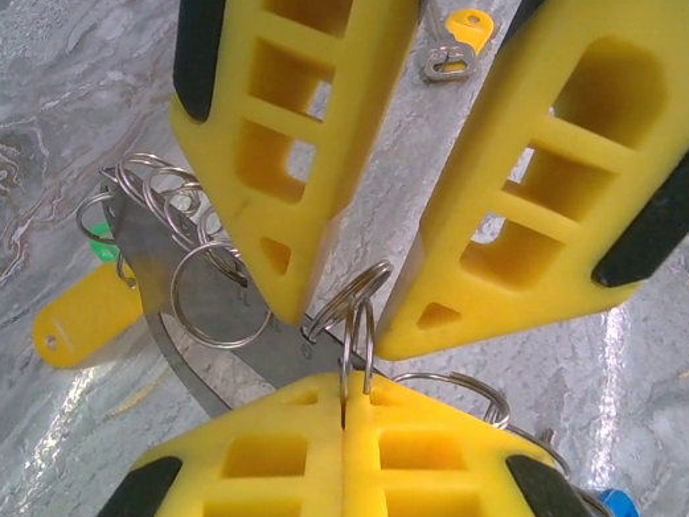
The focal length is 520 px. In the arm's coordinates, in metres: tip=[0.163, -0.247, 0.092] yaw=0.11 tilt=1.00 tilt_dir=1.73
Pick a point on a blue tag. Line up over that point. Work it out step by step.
Blue tag: at (615, 499)
Spot straight below the gripper: (357, 455)
Error right in the image ≈ 0.073 m
Error up in the image ≈ -0.012 m
Image right, in the arm's axes = (cos(yaw), sin(yaw)) = (cos(0.11), sin(0.11)) = (0.994, 0.110)
Image up, in the arm's axes = (-sin(yaw), cos(yaw)) = (-0.110, 0.994)
Move = error right × image right + error up × image up = 0.073 × (0.994, 0.110) + (-0.012) × (-0.110, 0.994) = (0.074, -0.004) m
Goal = tip + move = (0.163, -0.247) + (0.074, -0.004) = (0.237, -0.251) m
Distance to move = √(0.074² + (-0.004)²) = 0.074 m
Already lined up (within 0.02 m)? 0.074 ≥ 0.02, so no
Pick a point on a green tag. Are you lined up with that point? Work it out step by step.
Green tag: at (102, 253)
Spot straight below the gripper: (357, 455)
Error right in the image ≈ -0.092 m
Error up in the image ≈ 0.067 m
Image right, in the arm's axes = (cos(yaw), sin(yaw)) = (cos(0.11), sin(0.11)) = (0.994, 0.110)
Image up, in the arm's axes = (-sin(yaw), cos(yaw)) = (-0.110, 0.994)
Move = error right × image right + error up × image up = -0.092 × (0.994, 0.110) + 0.067 × (-0.110, 0.994) = (-0.099, 0.056) m
Goal = tip + move = (0.163, -0.247) + (-0.099, 0.056) = (0.064, -0.191) m
Distance to move = √((-0.099)² + 0.056²) = 0.114 m
Lined up (within 0.02 m)? 0.114 ≥ 0.02, so no
